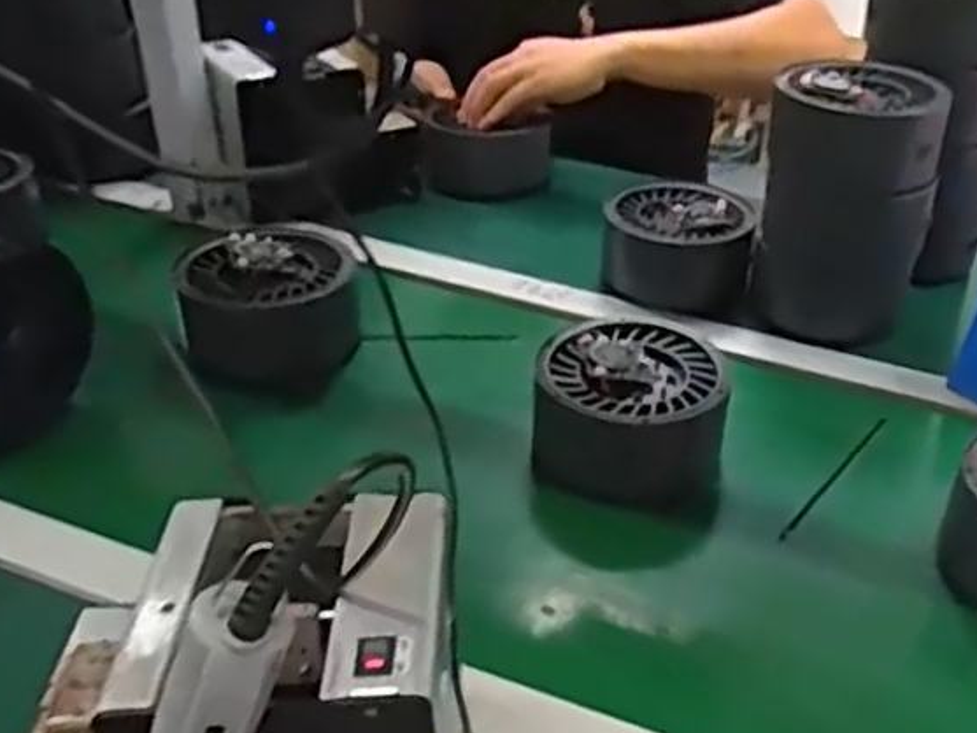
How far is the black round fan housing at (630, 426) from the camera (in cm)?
77.8
